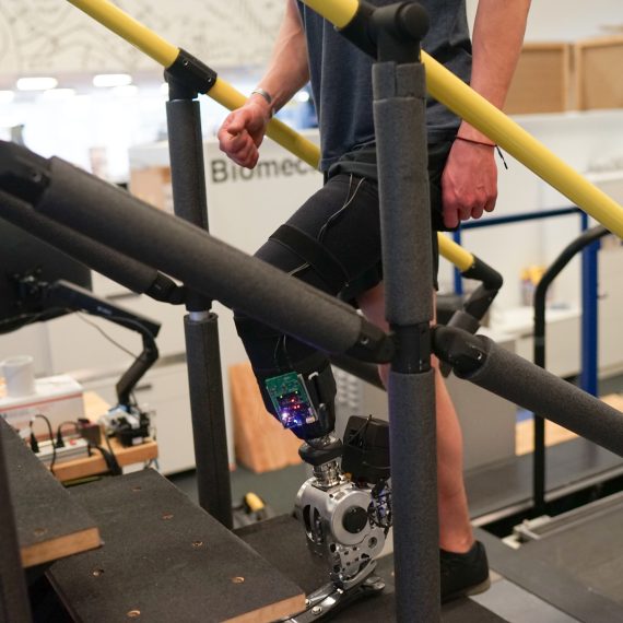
Prompt: 0.81 ft: is the black sneaker located at (463,573) wider than that? Write 1 for yes and 0 for no.
Response: 0

Prompt: What's the camera depth reading for the black sneaker located at (463,573) in feet? Number only.
Response: 8.3

Prompt: open gripper how much for the black vertical post located at (408,309) in feet? Number only.
Response: 0.2

